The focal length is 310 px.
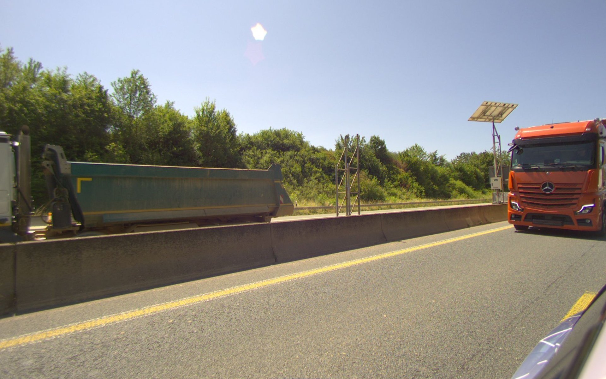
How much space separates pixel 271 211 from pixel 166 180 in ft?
11.6

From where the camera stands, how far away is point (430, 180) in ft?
194

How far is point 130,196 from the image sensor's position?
7.30 meters

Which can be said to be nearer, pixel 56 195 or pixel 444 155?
pixel 56 195

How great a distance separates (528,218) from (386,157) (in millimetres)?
48015

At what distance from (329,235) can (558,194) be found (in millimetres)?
8148

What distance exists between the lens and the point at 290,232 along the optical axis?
693cm

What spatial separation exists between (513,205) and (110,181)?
12744mm

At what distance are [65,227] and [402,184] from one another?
2071 inches

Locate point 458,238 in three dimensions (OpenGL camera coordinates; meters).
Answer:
(4.77, -1.51, -9.38)

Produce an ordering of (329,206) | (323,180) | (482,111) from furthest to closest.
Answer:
(323,180)
(329,206)
(482,111)

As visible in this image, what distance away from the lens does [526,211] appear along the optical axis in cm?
1087

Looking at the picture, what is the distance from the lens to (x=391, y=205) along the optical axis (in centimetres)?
4082

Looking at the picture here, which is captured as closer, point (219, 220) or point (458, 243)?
point (458, 243)

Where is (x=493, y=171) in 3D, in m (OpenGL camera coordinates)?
(12.30, 0.87, -19.78)

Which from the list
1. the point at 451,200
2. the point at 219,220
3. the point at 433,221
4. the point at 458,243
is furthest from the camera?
the point at 451,200

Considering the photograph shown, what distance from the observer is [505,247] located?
26.2ft

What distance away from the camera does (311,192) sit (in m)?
39.1

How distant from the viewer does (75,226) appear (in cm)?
725

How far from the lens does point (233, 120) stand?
128 feet

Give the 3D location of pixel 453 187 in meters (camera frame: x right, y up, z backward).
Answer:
(30.83, -0.31, -62.58)

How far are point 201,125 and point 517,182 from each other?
30.0 metres

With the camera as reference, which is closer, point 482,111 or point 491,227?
point 491,227
